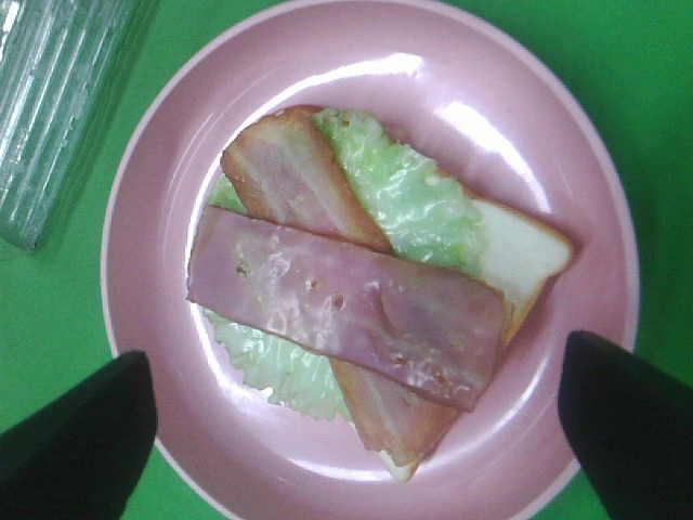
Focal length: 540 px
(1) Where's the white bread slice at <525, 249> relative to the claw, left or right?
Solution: right
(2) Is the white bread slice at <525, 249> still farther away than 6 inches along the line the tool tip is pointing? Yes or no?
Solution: no
